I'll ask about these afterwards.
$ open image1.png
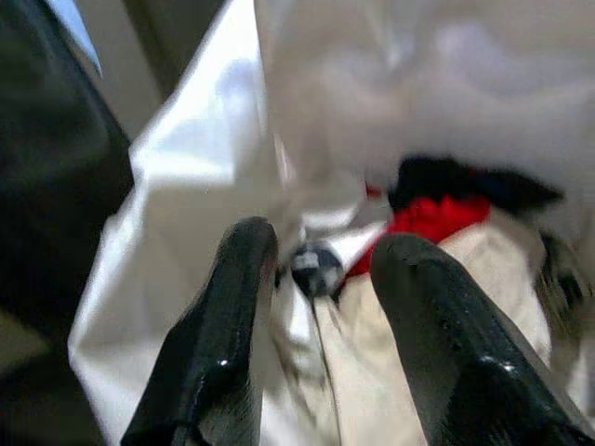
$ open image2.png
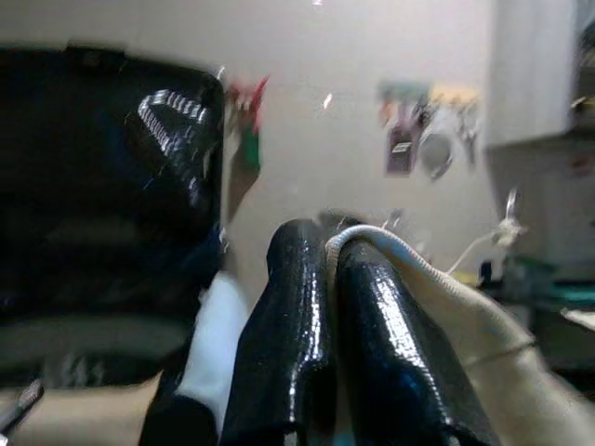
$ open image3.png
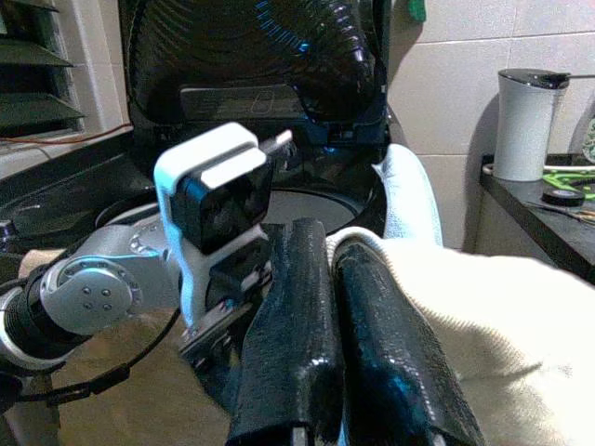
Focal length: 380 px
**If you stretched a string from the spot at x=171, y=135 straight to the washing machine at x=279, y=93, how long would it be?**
approximately 9.7 in

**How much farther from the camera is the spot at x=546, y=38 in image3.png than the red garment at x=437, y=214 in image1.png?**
20.2 in

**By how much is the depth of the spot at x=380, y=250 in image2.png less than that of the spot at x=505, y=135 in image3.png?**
28.8 in

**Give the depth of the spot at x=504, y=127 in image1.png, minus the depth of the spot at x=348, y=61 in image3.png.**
-11.4 in

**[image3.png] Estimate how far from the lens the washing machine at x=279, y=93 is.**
approximately 26.4 in

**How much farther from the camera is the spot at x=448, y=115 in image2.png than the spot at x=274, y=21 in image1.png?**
36.4 in

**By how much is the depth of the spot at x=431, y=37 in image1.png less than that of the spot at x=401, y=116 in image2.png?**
35.1 in

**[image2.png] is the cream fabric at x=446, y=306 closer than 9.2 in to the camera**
yes

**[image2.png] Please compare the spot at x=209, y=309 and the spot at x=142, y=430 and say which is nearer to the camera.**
the spot at x=142, y=430

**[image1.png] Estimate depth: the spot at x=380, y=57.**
approximately 11.9 in

